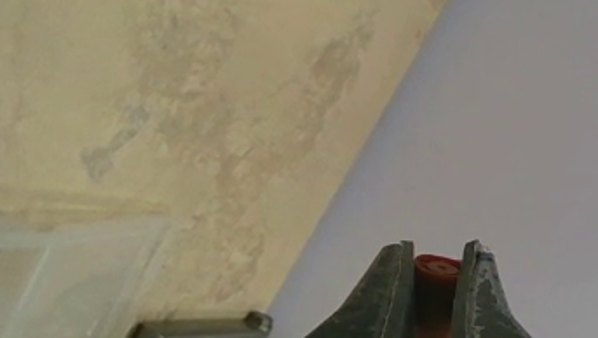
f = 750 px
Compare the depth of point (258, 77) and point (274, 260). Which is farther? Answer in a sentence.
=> Point (274, 260) is farther.
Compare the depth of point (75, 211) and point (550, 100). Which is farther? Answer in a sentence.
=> Point (550, 100) is farther.
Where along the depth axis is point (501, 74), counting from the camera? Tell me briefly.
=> 0.81 meters, roughly.
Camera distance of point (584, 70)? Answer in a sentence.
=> That's 0.78 meters.
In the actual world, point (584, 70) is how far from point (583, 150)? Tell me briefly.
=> Estimated: 0.09 meters.
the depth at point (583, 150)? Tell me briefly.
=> 0.76 meters, roughly.
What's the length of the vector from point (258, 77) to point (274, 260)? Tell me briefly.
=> Best guess: 0.24 meters.
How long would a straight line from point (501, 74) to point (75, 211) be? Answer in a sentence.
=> I get 0.48 meters.
